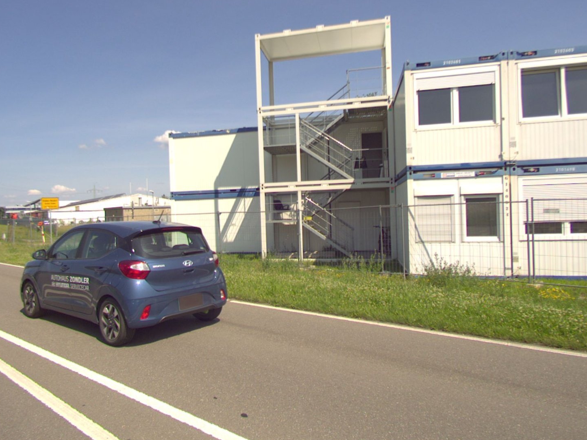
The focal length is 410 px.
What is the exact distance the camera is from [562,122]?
1036 centimetres

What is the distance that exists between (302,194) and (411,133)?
7.10m

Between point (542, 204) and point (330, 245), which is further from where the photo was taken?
point (330, 245)

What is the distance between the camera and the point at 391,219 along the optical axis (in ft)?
54.9

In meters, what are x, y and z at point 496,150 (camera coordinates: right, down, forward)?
(5.09, -1.71, 10.61)

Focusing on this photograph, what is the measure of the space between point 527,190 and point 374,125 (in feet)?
24.6

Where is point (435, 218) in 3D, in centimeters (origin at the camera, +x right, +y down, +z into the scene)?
(367, -4, 1087)

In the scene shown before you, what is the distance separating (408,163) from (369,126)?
6.52 metres

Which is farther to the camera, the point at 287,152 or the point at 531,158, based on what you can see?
the point at 287,152

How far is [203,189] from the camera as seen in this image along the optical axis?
59.6 ft

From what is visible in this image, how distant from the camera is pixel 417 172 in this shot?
10939 millimetres

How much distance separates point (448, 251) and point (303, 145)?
6.51 meters

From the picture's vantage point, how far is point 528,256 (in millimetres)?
10562

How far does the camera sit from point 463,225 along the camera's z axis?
423 inches

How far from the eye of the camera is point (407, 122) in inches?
428

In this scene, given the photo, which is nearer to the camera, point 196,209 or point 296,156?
point 296,156

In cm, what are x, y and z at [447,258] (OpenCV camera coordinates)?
(396, 96, 1084)

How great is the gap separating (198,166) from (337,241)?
7026mm

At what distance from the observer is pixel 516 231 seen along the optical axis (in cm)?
1056

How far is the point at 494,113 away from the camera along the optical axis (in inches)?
447

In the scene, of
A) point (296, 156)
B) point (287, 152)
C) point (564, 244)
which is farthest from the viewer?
point (287, 152)

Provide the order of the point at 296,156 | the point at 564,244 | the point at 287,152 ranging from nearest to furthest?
the point at 564,244
the point at 296,156
the point at 287,152

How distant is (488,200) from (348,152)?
6.41m
